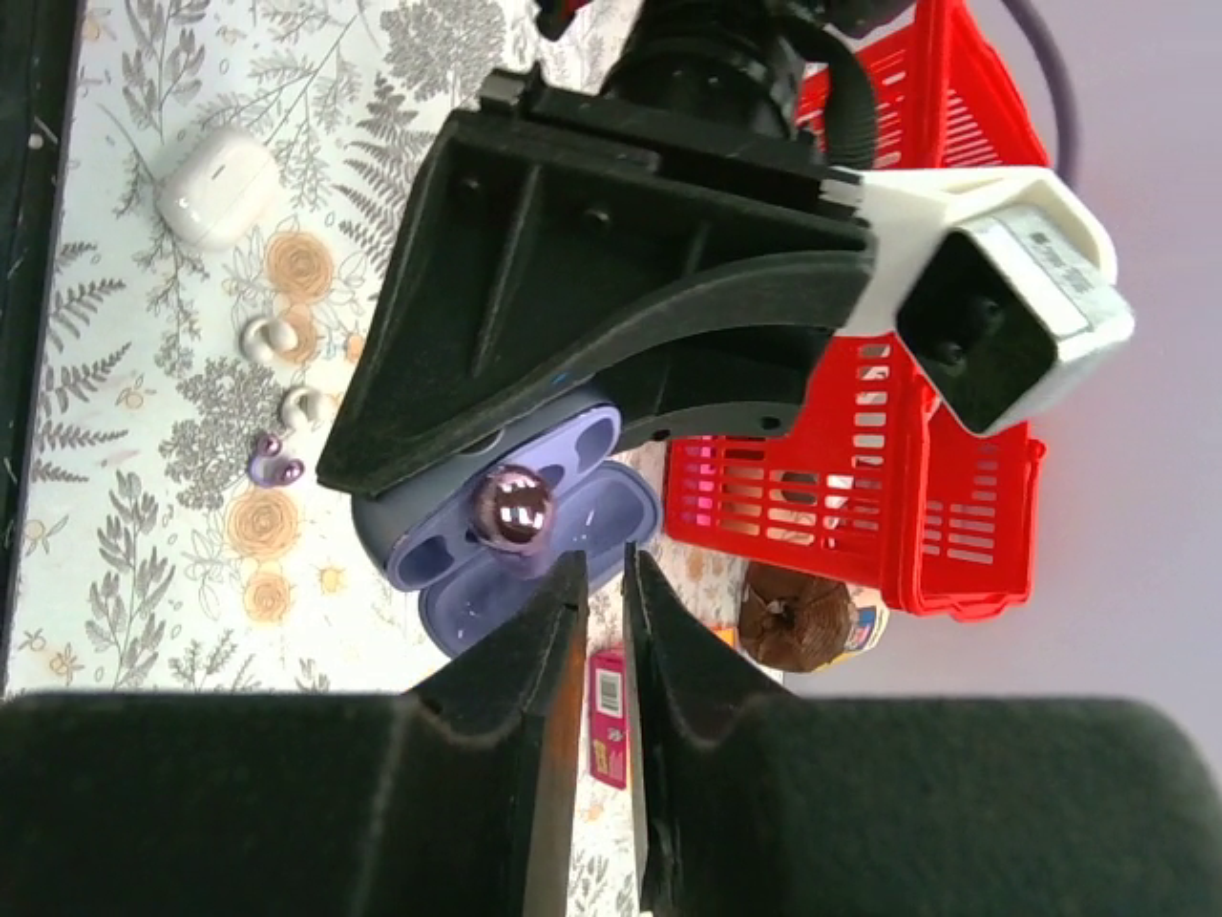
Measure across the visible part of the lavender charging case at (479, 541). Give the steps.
Actual span ≈ 6.3 cm
Edge pixels: (391, 585), (630, 468)
Apparent span = √((630 - 391)² + (585 - 468)²) = 266 px
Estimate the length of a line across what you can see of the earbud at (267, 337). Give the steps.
Actual span ≈ 2.9 cm
Edge pixels: (242, 352), (290, 324)
Apparent span = √((290 - 242)² + (352 - 324)²) = 56 px
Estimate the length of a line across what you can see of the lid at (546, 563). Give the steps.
Actual span ≈ 6.2 cm
Edge pixels: (436, 642), (651, 489)
Apparent span = √((651 - 436)² + (642 - 489)²) = 264 px
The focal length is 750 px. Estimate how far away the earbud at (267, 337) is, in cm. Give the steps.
Distance = focal length · actual span / apparent span = 750 · 2.9 / 56 = 38.8 cm
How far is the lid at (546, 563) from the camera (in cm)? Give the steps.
Distance = focal length · actual span / apparent span = 750 · 6.2 / 264 = 17.6 cm
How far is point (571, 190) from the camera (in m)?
0.164
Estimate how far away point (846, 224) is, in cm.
15.7
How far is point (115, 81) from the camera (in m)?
0.357
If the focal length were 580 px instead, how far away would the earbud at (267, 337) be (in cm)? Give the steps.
Distance = focal length · actual span / apparent span = 580 · 2.9 / 56 = 30.0 cm
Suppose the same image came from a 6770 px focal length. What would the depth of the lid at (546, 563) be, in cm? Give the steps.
Distance = focal length · actual span / apparent span = 6770 · 6.2 / 264 = 159.0 cm
